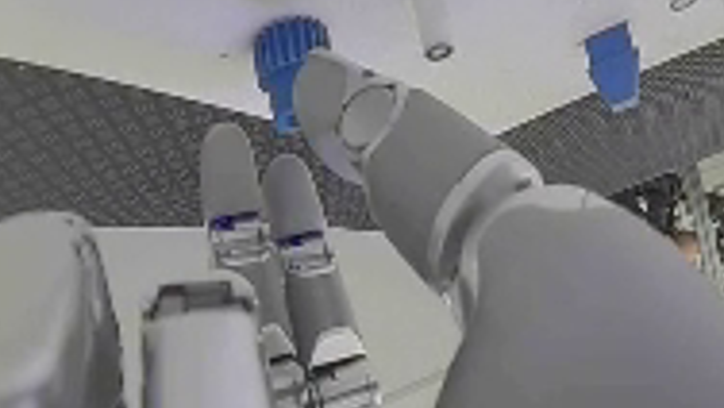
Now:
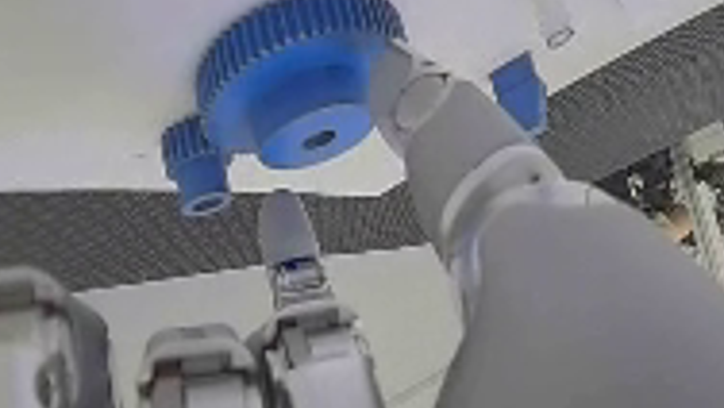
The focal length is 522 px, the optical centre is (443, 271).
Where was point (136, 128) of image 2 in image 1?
[229, 20]
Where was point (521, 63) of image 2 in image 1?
[619, 33]
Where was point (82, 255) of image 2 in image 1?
[119, 186]
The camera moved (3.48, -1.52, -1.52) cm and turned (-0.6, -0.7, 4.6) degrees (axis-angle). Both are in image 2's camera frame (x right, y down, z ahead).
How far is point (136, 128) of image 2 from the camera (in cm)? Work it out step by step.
Same point in image 1: (229, 20)
Lens distortion: too large to triangulate
Depth by eye ≈ 14.2 cm
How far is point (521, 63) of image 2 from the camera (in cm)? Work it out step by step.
Same point in image 1: (619, 33)
Lens distortion: too large to triangulate
Depth by eye ≈ 20.6 cm
